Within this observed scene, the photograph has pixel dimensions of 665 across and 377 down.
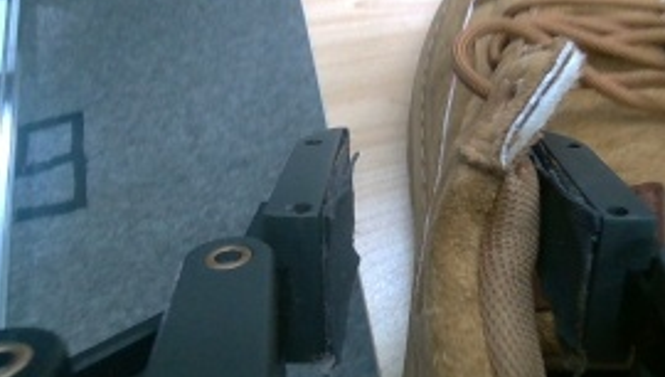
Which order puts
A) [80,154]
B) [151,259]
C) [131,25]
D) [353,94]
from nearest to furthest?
1. [353,94]
2. [151,259]
3. [80,154]
4. [131,25]

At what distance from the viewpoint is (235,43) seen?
1055mm

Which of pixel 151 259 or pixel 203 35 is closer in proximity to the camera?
pixel 151 259

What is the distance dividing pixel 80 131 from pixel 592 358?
105.4 cm

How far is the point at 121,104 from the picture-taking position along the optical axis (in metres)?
1.022

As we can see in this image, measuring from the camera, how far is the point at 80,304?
887 millimetres

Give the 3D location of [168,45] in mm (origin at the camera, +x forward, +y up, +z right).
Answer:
(1066, 274, -307)

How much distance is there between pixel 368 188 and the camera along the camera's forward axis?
0.237 metres

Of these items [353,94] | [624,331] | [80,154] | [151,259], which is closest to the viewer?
[624,331]

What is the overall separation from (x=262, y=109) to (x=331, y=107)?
753 millimetres

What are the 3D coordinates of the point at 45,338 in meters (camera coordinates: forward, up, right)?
(0.066, -0.017, -0.033)

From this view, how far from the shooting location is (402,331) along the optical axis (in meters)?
0.210

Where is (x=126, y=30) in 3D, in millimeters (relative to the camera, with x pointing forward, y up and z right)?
(1087, 305, -391)

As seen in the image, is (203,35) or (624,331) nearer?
(624,331)

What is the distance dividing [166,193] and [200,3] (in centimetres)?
40.6

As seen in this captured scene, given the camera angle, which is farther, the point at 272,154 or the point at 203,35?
the point at 203,35

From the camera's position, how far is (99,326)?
2.853 ft

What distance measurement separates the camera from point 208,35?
3.501 feet

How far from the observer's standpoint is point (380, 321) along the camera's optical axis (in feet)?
0.699

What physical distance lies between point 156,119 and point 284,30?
292 millimetres

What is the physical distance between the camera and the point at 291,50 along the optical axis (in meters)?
1.038

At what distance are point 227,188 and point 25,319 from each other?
0.358 m
